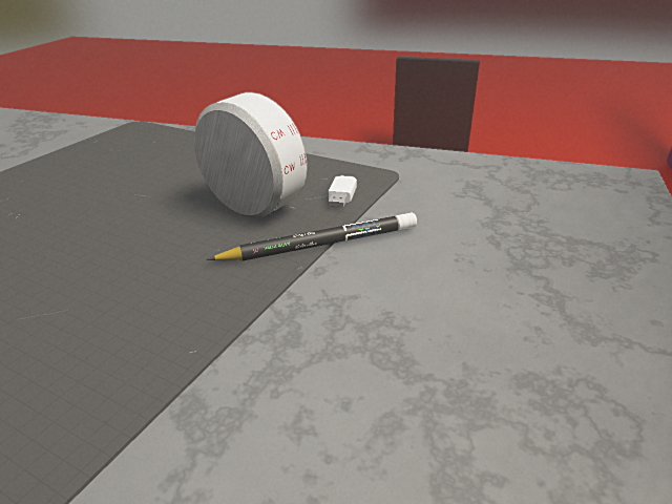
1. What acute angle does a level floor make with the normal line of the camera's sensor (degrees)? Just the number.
33
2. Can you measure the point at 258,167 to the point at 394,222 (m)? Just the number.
0.099
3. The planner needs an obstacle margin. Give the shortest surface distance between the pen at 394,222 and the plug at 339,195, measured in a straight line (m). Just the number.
0.035
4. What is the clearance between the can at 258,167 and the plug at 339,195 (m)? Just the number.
0.024
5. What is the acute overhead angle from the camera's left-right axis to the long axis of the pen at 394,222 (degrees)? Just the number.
18
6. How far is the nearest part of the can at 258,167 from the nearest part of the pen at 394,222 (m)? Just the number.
0.028
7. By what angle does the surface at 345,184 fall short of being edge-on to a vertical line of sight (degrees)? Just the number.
89
